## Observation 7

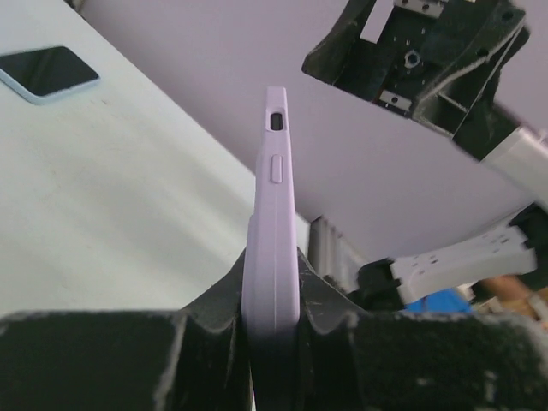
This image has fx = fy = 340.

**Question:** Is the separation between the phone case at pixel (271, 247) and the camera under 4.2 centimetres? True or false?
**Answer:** False.

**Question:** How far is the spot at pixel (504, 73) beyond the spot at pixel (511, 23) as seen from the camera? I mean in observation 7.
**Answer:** 40.5 centimetres.

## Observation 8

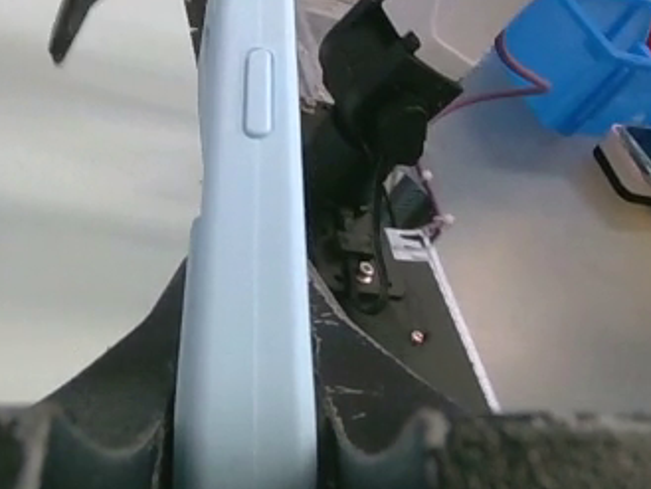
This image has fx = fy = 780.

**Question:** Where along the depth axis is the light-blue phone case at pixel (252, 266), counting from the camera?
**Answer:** 8.4 centimetres.

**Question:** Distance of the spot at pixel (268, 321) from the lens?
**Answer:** 8.0 centimetres.

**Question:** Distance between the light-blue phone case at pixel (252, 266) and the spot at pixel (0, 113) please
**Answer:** 46.5 centimetres.

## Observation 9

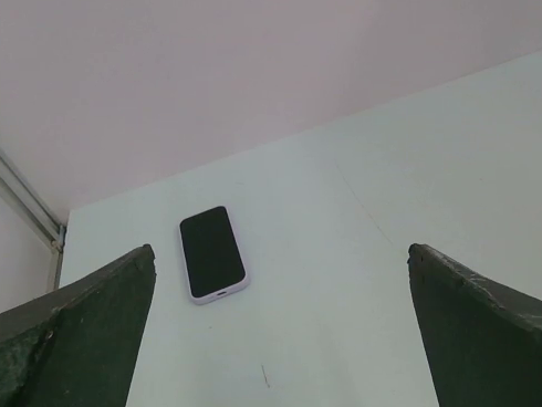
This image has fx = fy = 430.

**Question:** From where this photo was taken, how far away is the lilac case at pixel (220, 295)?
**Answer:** 51.9 centimetres.

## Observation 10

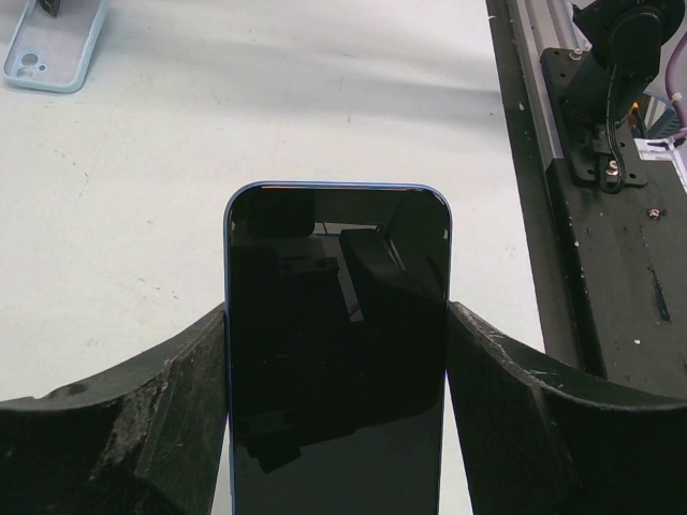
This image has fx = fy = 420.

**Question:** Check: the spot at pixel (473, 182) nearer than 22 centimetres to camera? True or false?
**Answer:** False.

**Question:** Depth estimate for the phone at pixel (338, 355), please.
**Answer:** 13.5 centimetres.

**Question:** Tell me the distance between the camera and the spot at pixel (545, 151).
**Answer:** 42.1 centimetres.

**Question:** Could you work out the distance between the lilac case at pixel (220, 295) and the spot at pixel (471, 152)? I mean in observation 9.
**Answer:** 39.3 centimetres.

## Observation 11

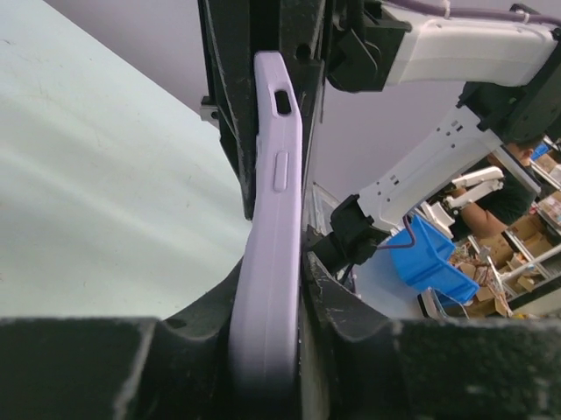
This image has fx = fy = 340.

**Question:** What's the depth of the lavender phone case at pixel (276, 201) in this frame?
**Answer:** 9.9 centimetres.

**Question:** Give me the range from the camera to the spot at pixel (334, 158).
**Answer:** 82.8 centimetres.

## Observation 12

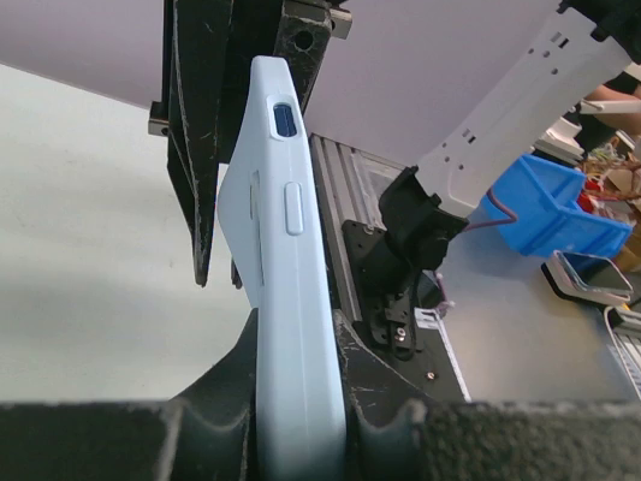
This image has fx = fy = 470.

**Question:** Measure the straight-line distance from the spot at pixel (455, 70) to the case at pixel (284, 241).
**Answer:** 72.6 centimetres.

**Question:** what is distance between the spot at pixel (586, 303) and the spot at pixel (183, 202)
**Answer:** 78.9 centimetres.

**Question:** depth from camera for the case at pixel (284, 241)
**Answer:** 10.6 centimetres.

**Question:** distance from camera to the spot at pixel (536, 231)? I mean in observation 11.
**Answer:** 380.6 centimetres.

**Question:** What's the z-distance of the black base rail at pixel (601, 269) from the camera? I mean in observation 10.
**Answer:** 34.8 centimetres.

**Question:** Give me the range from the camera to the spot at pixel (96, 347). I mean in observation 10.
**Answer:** 30.0 centimetres.

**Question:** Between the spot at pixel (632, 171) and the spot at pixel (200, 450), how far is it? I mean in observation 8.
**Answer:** 80.4 centimetres.

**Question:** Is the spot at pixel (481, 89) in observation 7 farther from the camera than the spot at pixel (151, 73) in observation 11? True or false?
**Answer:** False.

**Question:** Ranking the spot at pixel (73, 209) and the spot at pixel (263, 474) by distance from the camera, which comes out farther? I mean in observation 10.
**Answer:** The spot at pixel (73, 209).

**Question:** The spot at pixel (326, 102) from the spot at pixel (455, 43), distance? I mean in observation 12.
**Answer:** 21.2 centimetres.

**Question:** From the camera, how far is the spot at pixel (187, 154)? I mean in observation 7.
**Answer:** 61.1 centimetres.

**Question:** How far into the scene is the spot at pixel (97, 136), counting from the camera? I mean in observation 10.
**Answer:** 40.2 centimetres.

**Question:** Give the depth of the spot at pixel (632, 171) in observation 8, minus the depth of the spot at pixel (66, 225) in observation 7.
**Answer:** 44.4 centimetres.

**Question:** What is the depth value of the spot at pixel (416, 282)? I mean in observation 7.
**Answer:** 52.4 centimetres.

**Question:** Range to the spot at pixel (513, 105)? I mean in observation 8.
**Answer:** 85.0 centimetres.

